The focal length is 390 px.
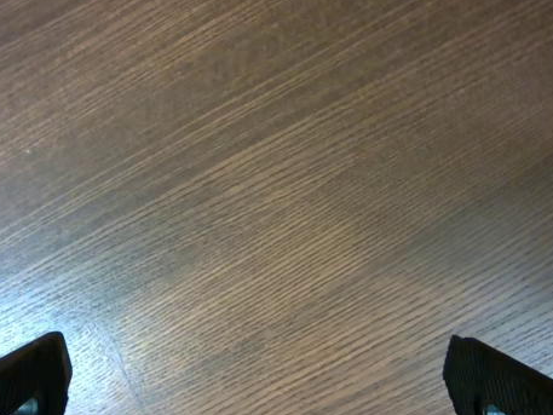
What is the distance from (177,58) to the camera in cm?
22.2

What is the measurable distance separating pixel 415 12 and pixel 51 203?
0.23 m

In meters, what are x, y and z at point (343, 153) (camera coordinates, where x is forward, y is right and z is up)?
(0.214, 0.036, 0.030)

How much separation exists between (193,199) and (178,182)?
0.041 feet

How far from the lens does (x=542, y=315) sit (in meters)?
0.20

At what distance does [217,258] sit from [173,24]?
0.444 ft

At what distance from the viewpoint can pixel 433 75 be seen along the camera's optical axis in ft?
0.70

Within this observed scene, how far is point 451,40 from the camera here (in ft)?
0.71

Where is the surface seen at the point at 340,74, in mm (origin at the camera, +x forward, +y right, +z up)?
(217, 35, 73)

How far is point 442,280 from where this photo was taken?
20.8cm

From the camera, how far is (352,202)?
21.3cm

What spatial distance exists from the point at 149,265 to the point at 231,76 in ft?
0.38

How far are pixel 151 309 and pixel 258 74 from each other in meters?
0.14

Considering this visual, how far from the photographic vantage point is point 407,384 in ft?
0.68

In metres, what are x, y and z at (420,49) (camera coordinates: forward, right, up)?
(0.216, 0.079, 0.087)

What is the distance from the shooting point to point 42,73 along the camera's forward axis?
22.5 cm

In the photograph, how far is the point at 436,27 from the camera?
21.6 centimetres

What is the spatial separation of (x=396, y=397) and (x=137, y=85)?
0.728 feet
